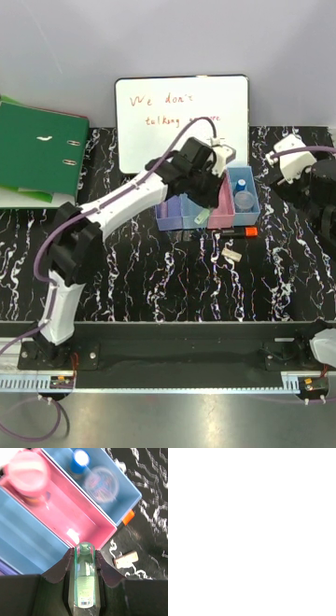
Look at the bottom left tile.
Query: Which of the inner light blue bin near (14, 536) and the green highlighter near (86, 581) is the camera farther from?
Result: Given the inner light blue bin near (14, 536) and the green highlighter near (86, 581), the farther one from the lens is the inner light blue bin.
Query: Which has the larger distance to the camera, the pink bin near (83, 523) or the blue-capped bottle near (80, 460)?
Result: Between the blue-capped bottle near (80, 460) and the pink bin near (83, 523), the one that lies farther from the camera is the pink bin.
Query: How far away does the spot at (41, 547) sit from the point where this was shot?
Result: From the viewpoint of this photo, the spot at (41, 547) is 270 mm away.
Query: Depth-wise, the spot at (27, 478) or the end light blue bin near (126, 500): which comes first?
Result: In this photo, of the spot at (27, 478) and the end light blue bin near (126, 500), the one closer to the camera is the spot at (27, 478).
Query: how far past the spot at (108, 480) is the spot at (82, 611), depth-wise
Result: Subtracting the depth of the spot at (108, 480) from that of the spot at (82, 611) gives 52 mm.
